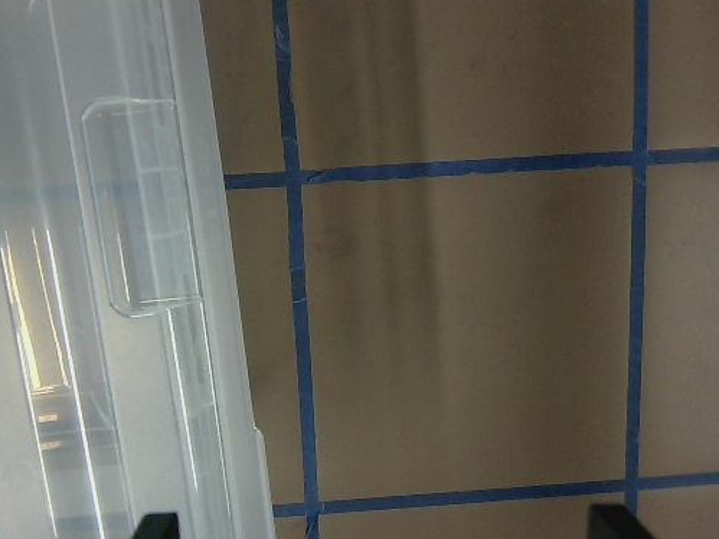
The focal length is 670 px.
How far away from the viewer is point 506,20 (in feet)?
1.465

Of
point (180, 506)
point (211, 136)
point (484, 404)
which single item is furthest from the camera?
point (484, 404)

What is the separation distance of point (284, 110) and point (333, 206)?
71mm

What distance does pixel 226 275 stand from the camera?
280 millimetres

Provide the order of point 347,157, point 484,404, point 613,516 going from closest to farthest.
point 613,516 < point 347,157 < point 484,404

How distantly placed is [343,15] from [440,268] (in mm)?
179

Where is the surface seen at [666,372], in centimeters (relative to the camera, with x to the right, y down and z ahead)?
(22.1, 7.5, 49.2)

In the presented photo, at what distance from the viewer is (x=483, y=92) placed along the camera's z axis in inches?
17.80

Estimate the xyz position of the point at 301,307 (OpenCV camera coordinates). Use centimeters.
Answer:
(-4.0, 2.6, 46.3)

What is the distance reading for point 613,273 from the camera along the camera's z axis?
1.568ft

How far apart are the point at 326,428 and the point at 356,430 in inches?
0.86

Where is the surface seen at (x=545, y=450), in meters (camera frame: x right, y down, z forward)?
(0.135, 0.132, 0.493)

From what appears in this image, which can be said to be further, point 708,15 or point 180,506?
point 708,15

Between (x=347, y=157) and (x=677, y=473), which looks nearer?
(x=347, y=157)

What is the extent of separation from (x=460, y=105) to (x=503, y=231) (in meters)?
0.090

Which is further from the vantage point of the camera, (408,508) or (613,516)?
(408,508)

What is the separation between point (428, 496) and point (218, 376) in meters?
0.271

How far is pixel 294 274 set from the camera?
0.459 metres

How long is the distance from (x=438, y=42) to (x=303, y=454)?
298 millimetres

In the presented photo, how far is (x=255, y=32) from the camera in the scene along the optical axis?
43.4cm

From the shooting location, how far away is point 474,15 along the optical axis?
0.444 meters

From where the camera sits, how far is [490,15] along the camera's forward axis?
445 mm

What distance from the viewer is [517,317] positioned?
1.565 feet
